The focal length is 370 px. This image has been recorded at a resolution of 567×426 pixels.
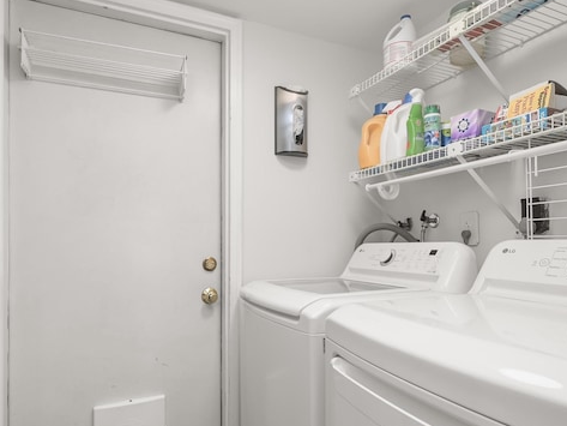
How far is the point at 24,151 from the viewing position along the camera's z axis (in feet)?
5.29

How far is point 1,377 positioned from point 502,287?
1901 mm

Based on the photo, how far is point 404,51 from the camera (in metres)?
1.72

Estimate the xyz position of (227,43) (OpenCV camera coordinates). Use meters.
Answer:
(-0.29, -0.85, 1.93)

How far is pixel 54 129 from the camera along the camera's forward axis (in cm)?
167

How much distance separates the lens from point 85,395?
1.63m

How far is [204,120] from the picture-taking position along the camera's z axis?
6.38 feet

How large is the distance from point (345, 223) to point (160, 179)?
1040mm

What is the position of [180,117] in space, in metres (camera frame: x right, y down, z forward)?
(-0.52, -0.48, 1.90)

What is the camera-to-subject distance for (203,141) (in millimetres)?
1934

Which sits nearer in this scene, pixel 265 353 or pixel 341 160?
pixel 265 353

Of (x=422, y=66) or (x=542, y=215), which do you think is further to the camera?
(x=422, y=66)

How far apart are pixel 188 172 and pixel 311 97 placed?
31.4 inches

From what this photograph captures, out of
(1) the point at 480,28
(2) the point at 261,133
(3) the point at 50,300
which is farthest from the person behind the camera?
(2) the point at 261,133

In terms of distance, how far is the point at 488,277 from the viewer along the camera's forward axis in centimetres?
125

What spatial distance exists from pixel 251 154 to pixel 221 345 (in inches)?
39.2

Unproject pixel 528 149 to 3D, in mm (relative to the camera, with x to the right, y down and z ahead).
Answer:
(813, -209, 1239)

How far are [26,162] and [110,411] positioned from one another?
116cm

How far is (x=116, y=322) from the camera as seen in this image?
5.58 ft

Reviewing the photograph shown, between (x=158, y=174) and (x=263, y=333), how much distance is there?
36.6 inches

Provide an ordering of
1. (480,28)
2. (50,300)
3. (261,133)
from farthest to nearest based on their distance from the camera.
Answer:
1. (261,133)
2. (50,300)
3. (480,28)

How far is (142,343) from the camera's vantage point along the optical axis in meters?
1.73

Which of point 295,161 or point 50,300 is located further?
point 295,161
